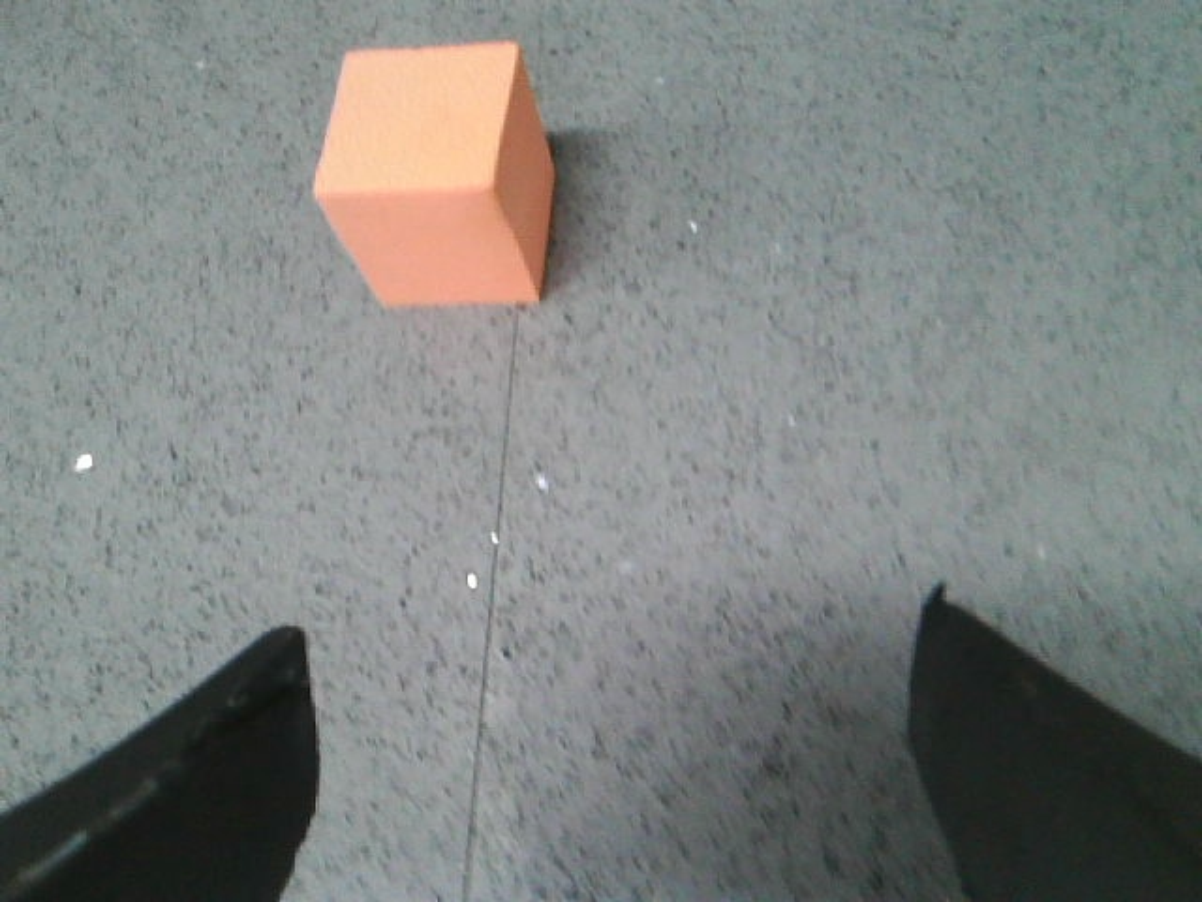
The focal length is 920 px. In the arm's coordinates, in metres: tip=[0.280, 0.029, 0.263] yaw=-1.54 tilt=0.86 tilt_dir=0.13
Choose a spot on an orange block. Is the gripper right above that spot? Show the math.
Orange block: at (436, 173)
Going straight down, the gripper lands at: (689, 816)
Error right in the image ≈ -0.063 m
Error up in the image ≈ 0.178 m
Image right, in the arm's axes = (cos(yaw), sin(yaw)) = (cos(-1.54), sin(-1.54)) = (0.031, -1.000)
Image up, in the arm's axes = (-sin(yaw), cos(yaw)) = (1.000, 0.031)
Move = error right · image right + error up · image up = -0.063 · (0.031, -1.000) + 0.178 · (1.000, 0.031) = (0.176, 0.069) m
Target = tip + move = (0.280, 0.029) + (0.176, 0.069) = (0.456, 0.098) m
Distance to move = √(0.176² + 0.069²) = 0.189 m
Lined up (within 0.02 m)? 0.189 ≥ 0.02, so no
